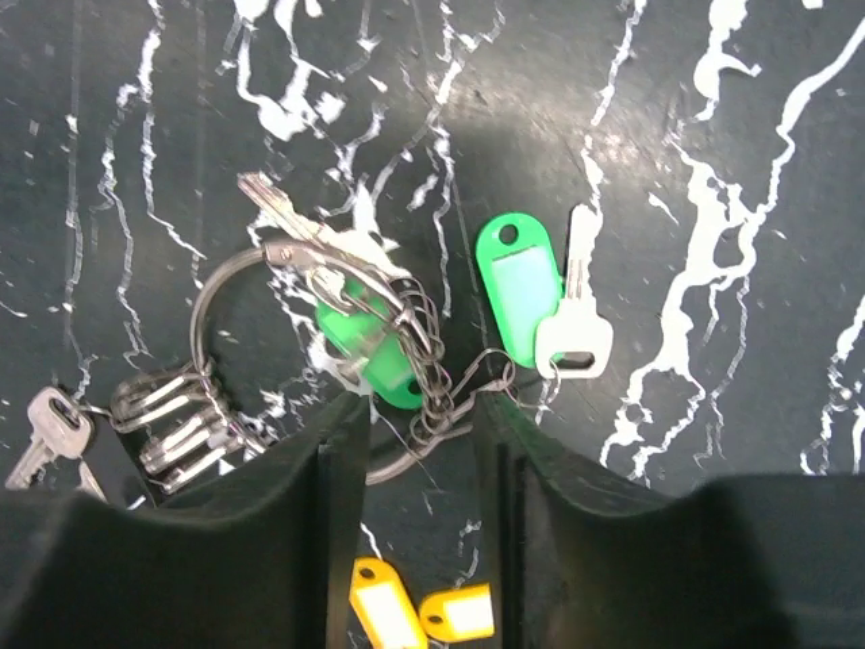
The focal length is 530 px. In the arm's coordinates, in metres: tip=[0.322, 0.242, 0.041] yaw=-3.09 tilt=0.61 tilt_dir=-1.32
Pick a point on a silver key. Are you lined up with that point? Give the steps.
Silver key: at (61, 433)
Going straight down, the gripper lands at: (415, 363)
Gap right in the image ≈ -0.129 m
Gap up in the image ≈ -0.032 m
Image right, in the arm's axes = (cos(yaw), sin(yaw)) = (cos(-3.09), sin(-3.09)) = (-0.999, -0.052)
Image up, in the arm's axes = (-sin(yaw), cos(yaw)) = (0.052, -0.999)
Move = gap right · image right + gap up · image up = -0.129 · (-0.999, -0.052) + (-0.032) · (0.052, -0.999) = (0.127, 0.039) m
Target = tip + move = (0.322, 0.242) + (0.127, 0.039) = (0.449, 0.281) m
Distance to move = √(0.127² + 0.039²) = 0.133 m
Lined up (within 0.02 m)? 0.133 ≥ 0.02, so no
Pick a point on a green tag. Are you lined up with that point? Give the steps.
Green tag: at (515, 256)
Going straight down, the gripper lands at: (415, 363)
Gap right in the image ≈ 0.030 m
Gap up in the image ≈ 0.035 m
Image right, in the arm's axes = (cos(yaw), sin(yaw)) = (cos(-3.09), sin(-3.09)) = (-0.999, -0.052)
Image up, in the arm's axes = (-sin(yaw), cos(yaw)) = (0.052, -0.999)
Move = gap right · image right + gap up · image up = 0.030 · (-0.999, -0.052) + 0.035 · (0.052, -0.999) = (-0.028, -0.037) m
Target = tip + move = (0.322, 0.242) + (-0.028, -0.037) = (0.294, 0.205) m
Distance to move = √((-0.028)² + (-0.037)²) = 0.046 m
Lined up (within 0.02 m)? 0.046 ≥ 0.02, so no
